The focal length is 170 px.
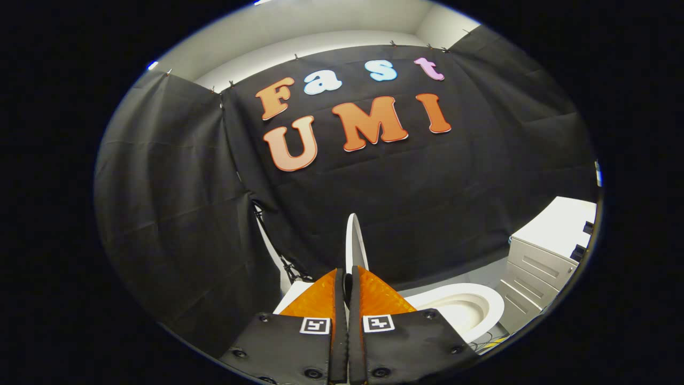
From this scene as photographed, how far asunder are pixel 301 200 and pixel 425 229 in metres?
0.827

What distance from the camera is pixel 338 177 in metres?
1.008

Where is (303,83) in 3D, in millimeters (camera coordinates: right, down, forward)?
(-295, -902, 911)

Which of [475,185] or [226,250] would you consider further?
[475,185]

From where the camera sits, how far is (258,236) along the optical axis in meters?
1.073

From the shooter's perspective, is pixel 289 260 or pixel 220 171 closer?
pixel 220 171

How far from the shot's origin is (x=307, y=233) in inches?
45.59

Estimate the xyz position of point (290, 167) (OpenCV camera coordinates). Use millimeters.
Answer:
(-346, -225, 1021)

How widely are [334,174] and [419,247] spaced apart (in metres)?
0.787

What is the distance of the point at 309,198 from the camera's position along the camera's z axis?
3.498 feet

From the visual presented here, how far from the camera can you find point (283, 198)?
1105 mm

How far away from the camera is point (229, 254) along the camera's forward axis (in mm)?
752

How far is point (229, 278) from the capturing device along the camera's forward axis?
671 mm

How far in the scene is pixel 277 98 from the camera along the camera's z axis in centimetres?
92.3

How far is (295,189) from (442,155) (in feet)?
3.135

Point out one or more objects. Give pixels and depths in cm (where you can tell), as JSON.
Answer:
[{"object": "dark cloth wall", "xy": [427, 203], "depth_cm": 100.6}, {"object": "lid", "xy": [354, 243]}]

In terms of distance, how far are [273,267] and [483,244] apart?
164.3cm

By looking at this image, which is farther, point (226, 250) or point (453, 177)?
point (453, 177)
